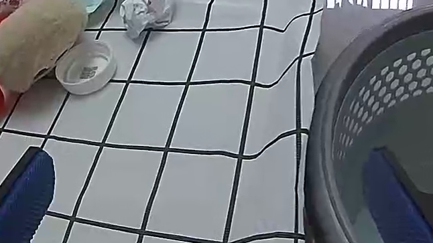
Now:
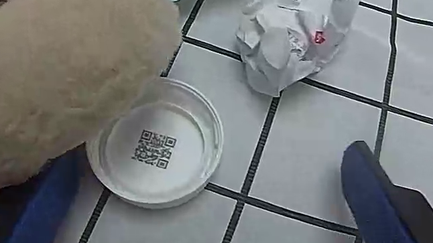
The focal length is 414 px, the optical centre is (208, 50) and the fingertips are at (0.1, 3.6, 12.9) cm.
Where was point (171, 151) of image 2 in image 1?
[95, 71]
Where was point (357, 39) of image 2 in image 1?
[190, 6]
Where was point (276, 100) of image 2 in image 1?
[145, 42]
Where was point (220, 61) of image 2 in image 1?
[118, 33]
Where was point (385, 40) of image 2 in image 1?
[208, 1]
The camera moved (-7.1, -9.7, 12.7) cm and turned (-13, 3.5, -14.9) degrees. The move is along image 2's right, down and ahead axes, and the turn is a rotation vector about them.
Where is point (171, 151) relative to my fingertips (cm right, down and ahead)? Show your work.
Match in image 1: (95, 71)
Lens distortion: small
With the camera's turn undone = (95, 71) rotated by (13, -3.5, 14.9) degrees = (75, -58)
Shift in y = -58 - 151 = -209 px
Pixels from centre = -58 - 50 = -108 px
Depth = (focal length × move down - pixels from centre × move ahead) / shift = (414 × (-9.7) - (-108) × 12.7) / (-209) = (-4015.8 - (-1371.6)) / (-209) = -2644.2 / (-209) = 12.7 cm
Right of the camera = (x - centre x) × depth / focal length = (171 - 208) × 12.7 / 414 = -1.1 cm
Down from the camera = (y - centre y) × depth / focal length = (151 - 50) × 12.7 / 414 = 3.1 cm
Offset = (right, down, depth) - fingertips = (-1.1, 3.1, 12.7) - (0.1, 3.6, 12.9) = (-1.2, -0.5, -0.2) cm
Between the fingers? yes
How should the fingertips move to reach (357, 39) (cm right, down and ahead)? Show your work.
Match in image 1: (190, 6)
Lens distortion: small
With the camera's turn undone = (190, 6) rotated by (13, -3.5, 14.9) degrees = (188, -99)
Shift in x = 188 - 357 = -169 px
Pixels from centre = 188 - 208 = -20 px
Depth = (focal length × move right - pixels from centre × move ahead) / shift = (414 × (-7.1) - (-20) × 12.7) / (-169) = (-2939.4 - (-254)) / (-169) = -2685.4 / (-169) = 15.9 cm
Right of the camera ≈ 6.0 cm
Down from the camera ≈ -0.4 cm
Offset = (right, down, depth) - fingertips = (6.0, -0.4, 15.9) - (0.1, 3.6, 12.9) = (5.9, -4.0, 3.0) cm
Between the fingers? no
